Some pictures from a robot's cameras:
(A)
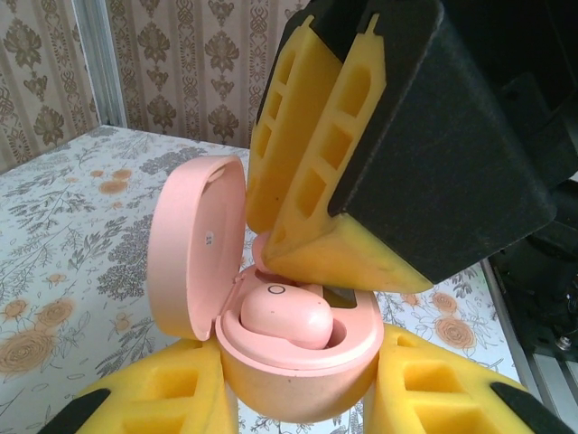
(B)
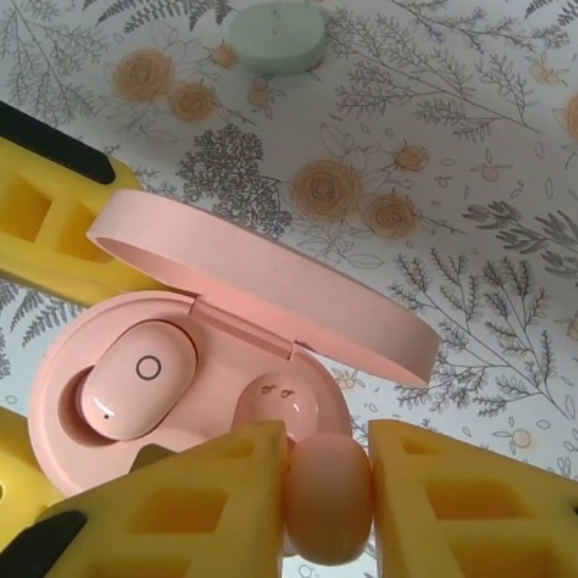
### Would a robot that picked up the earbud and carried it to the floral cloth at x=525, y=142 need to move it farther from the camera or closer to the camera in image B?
farther

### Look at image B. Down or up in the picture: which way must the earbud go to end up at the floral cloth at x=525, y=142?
up

